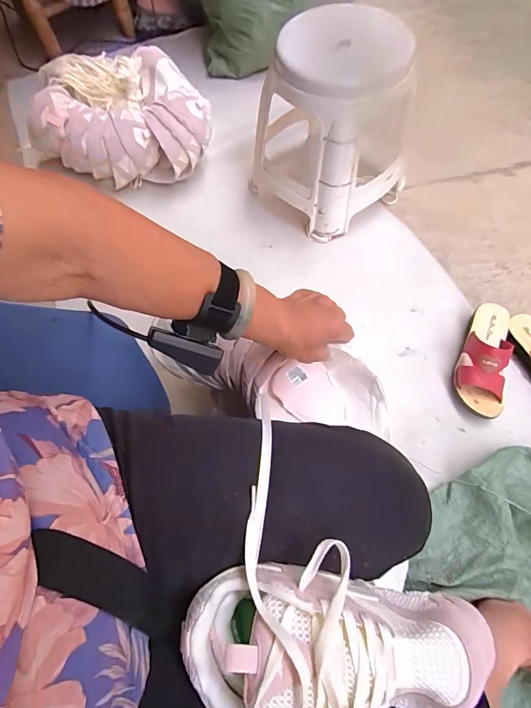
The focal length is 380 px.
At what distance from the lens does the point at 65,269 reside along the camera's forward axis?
253 millimetres

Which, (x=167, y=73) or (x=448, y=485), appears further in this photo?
(x=167, y=73)

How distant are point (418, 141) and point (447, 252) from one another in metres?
0.49

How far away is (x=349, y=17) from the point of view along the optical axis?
719mm

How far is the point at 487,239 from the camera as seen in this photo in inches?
34.38

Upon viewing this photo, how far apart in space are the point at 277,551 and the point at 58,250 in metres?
0.27

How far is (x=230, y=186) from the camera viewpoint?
40.85 inches

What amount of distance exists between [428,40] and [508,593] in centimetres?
144.1

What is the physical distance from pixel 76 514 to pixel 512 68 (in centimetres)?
152.3

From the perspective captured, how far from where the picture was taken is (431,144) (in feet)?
3.77

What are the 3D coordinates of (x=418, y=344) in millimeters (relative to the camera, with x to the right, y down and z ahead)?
(305, -18, 770)

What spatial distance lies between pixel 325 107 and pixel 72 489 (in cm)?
70.3

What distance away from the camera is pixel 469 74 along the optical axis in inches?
44.07

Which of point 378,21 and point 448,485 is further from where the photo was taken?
point 378,21

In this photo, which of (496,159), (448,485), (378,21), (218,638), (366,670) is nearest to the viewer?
(366,670)

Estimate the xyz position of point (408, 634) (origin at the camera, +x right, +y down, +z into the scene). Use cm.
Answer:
(10.4, 20.5, 27.7)

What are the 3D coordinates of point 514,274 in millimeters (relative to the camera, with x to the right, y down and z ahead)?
(533, -170, 834)

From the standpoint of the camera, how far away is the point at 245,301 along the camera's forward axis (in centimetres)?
34.1

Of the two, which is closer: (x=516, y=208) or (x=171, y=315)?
(x=171, y=315)

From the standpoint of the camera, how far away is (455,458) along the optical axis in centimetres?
67.3

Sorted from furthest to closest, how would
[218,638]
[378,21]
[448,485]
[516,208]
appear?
[516,208] > [378,21] > [448,485] > [218,638]

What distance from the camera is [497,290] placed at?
82.8 centimetres

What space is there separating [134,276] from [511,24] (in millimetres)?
1675
